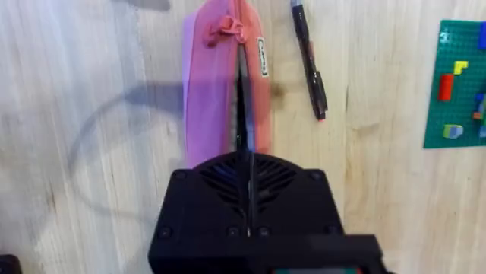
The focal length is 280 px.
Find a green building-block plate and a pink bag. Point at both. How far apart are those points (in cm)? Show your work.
Green building-block plate: at (458, 49), depth: about 34.5 cm
Pink bag: at (222, 29), depth: about 20.1 cm
Difference in the image plane: about 28.3 cm
Depth difference = 34.5 - 20.1 = 14.4 cm
Distance = sqrt(difference in the image plane^2 + depth difference^2) = sqrt(28.3^2 + 14.4^2) = 31.8 cm
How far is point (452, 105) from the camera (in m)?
0.36
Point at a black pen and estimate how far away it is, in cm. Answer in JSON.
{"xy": [313, 74], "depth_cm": 31.3}
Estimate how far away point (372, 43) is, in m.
0.33
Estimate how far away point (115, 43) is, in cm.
27.5
